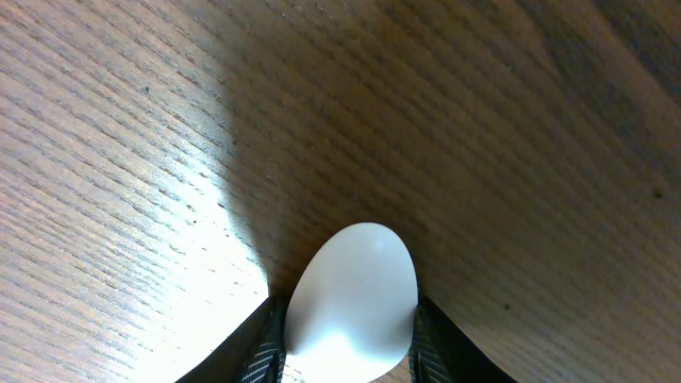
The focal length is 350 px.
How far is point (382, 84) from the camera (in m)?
0.07
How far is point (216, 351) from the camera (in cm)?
6.3
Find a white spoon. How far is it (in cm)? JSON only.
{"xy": [348, 326], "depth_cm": 8.3}
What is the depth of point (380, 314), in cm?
8.3
